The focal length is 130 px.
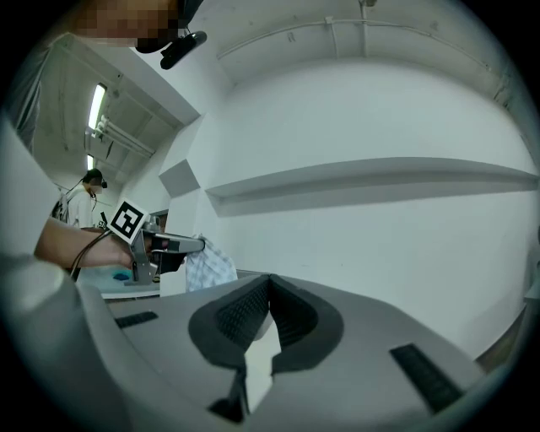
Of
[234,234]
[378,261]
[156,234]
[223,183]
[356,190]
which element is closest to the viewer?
[156,234]

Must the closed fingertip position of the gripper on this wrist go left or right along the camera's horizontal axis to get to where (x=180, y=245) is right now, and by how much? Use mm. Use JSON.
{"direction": "left", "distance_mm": 163}

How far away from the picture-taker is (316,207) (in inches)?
24.88

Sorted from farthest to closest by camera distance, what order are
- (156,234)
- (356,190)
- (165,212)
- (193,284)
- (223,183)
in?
(165,212), (223,183), (356,190), (193,284), (156,234)

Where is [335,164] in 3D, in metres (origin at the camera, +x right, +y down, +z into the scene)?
(0.290, -0.221, 0.507)

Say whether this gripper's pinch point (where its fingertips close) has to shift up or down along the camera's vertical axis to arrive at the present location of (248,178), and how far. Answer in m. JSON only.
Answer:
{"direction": "up", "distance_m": 0.241}

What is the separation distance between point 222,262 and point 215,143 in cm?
94.3

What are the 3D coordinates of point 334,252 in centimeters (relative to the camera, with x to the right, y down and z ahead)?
(30.2, 17.8, 54.7)

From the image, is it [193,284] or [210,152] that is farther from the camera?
[210,152]

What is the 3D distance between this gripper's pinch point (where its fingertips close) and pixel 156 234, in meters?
0.224

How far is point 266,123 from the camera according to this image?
72.3 cm

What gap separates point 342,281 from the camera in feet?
1.638

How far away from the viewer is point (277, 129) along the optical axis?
67.1 centimetres

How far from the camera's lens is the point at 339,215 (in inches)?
22.86

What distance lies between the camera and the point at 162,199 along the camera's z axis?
3.437 feet

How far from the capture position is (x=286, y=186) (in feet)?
2.376

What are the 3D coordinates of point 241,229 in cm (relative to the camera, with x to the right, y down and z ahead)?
(-17.3, 8.8, 76.6)

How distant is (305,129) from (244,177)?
423mm

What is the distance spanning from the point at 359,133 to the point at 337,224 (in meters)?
0.460

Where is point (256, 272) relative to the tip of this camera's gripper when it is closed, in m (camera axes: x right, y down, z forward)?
(-0.068, 0.262, 0.544)

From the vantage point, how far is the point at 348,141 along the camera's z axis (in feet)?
1.611

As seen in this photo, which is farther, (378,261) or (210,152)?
(210,152)

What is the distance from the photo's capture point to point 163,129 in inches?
64.37

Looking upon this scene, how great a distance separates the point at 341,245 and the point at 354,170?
0.370 m

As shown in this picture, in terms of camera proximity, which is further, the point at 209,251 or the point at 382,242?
the point at 382,242

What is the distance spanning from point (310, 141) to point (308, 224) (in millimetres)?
416

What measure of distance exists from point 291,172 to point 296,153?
96 millimetres
